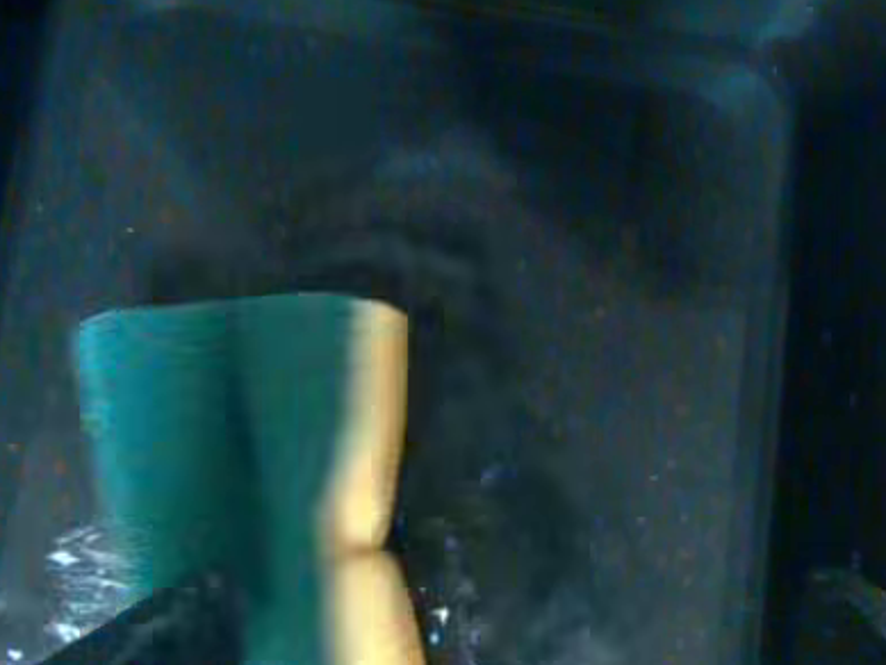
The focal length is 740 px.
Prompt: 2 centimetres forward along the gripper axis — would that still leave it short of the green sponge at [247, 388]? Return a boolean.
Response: True

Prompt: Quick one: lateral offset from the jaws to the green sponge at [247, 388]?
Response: 4.4 centimetres left.

